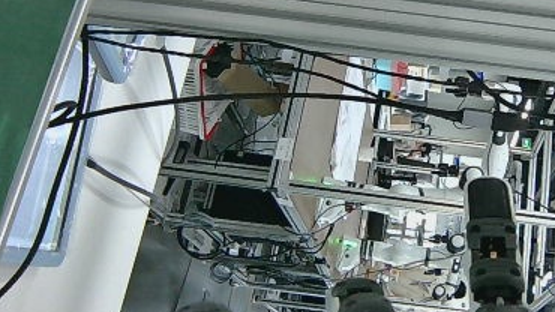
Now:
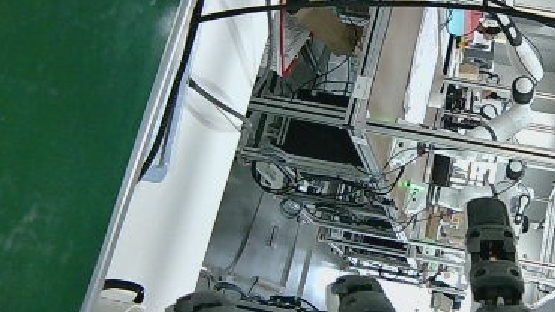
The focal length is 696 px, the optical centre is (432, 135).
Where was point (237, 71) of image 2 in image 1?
[143, 146]
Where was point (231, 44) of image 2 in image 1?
[135, 120]
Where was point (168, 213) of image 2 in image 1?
[70, 295]
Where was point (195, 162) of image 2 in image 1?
[99, 241]
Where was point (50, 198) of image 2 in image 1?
out of view
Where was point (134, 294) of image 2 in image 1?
out of view
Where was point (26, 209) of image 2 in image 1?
out of view
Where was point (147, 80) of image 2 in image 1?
out of view
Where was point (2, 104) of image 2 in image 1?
out of view
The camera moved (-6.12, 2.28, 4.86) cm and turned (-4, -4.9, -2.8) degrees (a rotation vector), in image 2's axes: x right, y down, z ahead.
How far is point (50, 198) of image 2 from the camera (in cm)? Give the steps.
Match in image 1: out of view, so can't triangulate
Depth by eye ≈ 25.6 cm
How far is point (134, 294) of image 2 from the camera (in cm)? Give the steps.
Match in image 1: out of view, so can't triangulate
Depth by eye ≈ 82.2 cm
